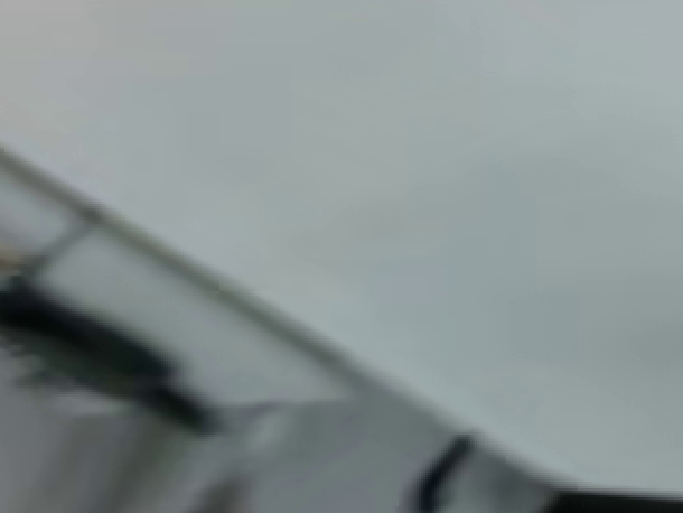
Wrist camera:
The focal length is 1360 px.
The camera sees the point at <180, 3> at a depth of 405 millimetres.
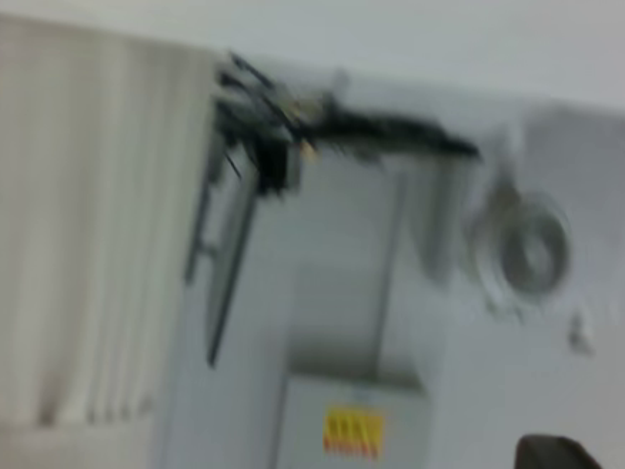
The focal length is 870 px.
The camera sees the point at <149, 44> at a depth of 714 millimetres.
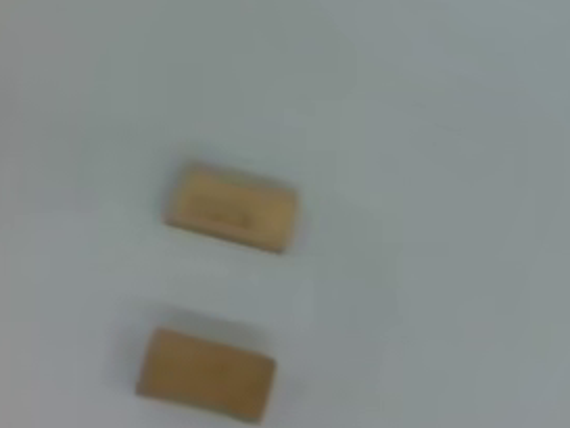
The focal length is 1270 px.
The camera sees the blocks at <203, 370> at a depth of 599 millimetres.
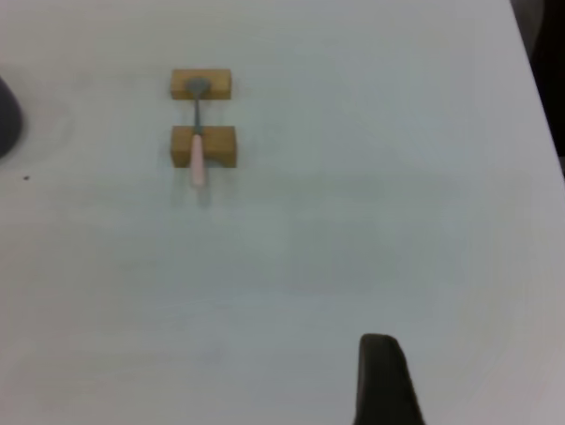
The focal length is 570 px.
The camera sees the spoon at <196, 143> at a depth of 527 millimetres.
